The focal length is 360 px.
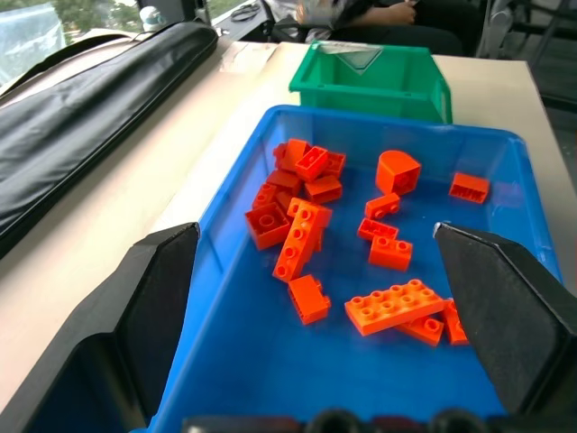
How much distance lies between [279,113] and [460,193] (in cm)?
18.0

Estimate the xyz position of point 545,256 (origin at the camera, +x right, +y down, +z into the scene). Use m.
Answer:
(0.149, 0.023, 0.205)

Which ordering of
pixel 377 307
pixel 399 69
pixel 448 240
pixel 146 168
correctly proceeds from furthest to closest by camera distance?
pixel 399 69, pixel 146 168, pixel 377 307, pixel 448 240

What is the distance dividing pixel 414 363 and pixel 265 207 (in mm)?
155

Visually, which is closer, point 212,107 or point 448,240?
point 448,240

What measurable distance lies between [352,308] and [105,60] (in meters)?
0.499

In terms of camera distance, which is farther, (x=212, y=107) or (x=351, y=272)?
(x=212, y=107)

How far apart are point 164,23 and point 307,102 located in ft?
1.329

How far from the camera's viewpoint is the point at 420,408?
204mm

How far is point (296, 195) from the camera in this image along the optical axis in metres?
0.316

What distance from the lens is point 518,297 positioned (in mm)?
65

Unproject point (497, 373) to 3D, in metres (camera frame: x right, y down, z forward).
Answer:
(0.042, 0.032, 0.071)

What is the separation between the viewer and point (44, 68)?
20.82 inches

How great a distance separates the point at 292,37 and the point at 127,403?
96.4 cm

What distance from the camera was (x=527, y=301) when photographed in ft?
0.207

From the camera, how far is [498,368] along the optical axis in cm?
7.1

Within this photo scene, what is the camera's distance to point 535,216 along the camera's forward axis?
8.92 inches

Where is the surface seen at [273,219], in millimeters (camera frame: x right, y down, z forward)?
(-13, 1, 281)

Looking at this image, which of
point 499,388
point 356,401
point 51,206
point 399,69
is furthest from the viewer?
point 399,69

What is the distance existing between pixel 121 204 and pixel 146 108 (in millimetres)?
151

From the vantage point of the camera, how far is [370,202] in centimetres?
29.7

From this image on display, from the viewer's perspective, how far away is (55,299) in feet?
0.832

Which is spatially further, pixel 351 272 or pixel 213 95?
pixel 213 95
